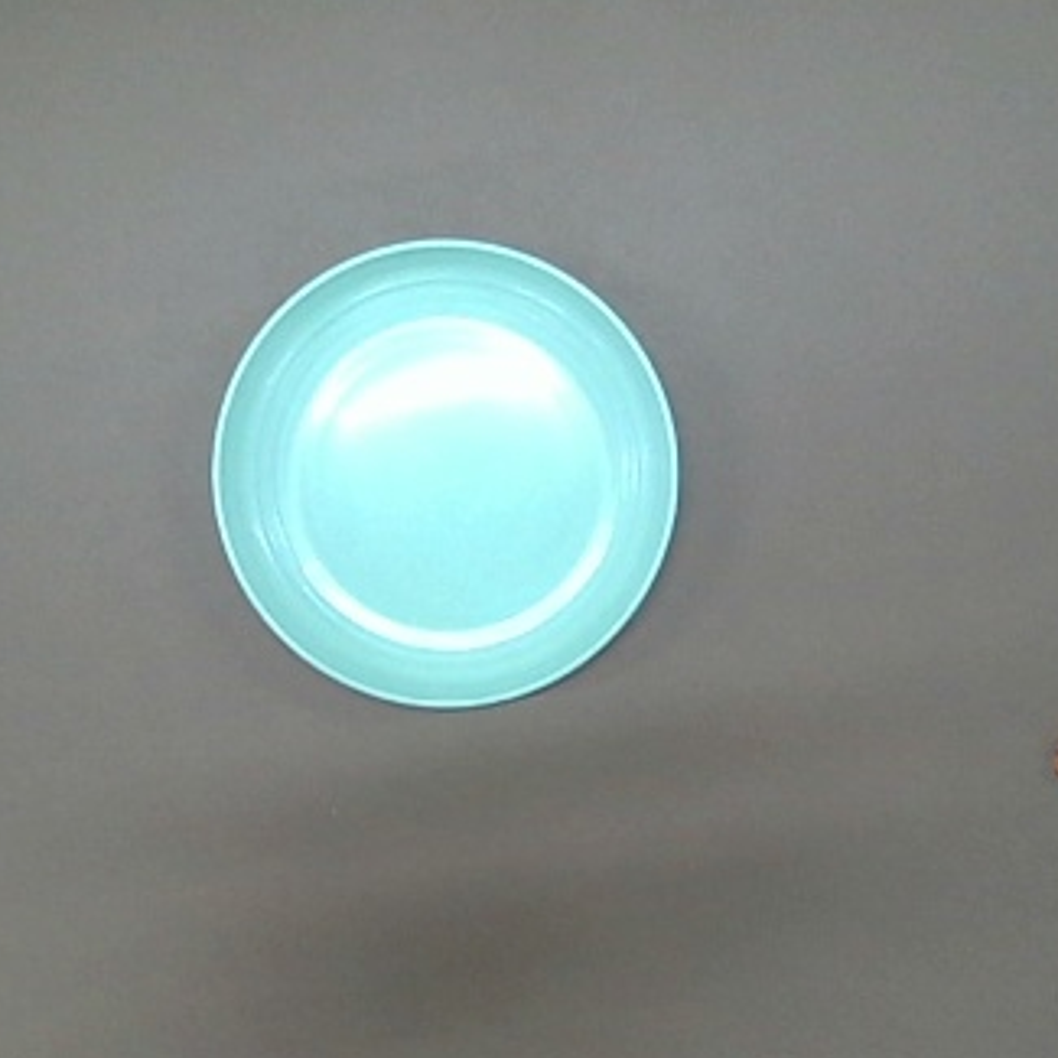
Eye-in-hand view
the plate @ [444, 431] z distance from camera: 55 centimetres
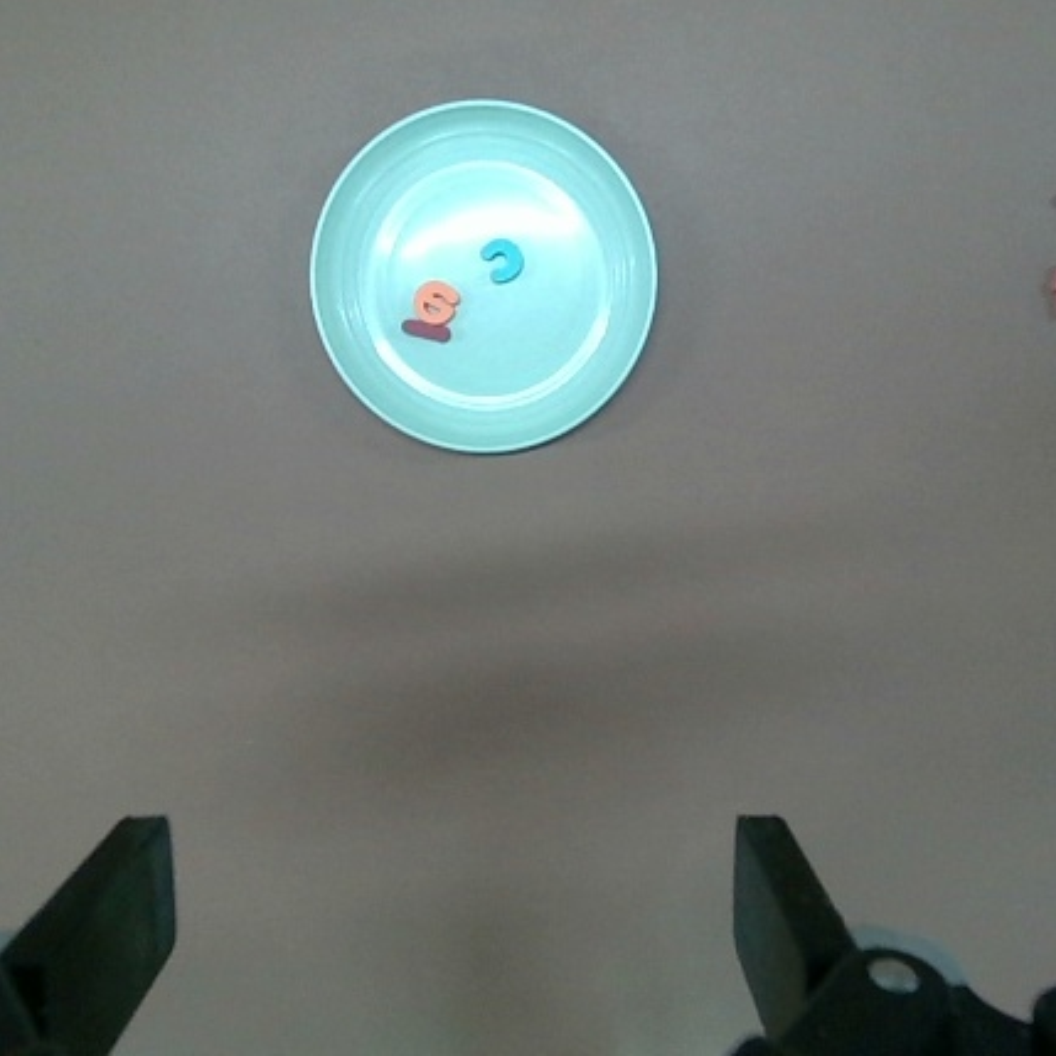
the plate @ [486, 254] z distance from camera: 56 centimetres
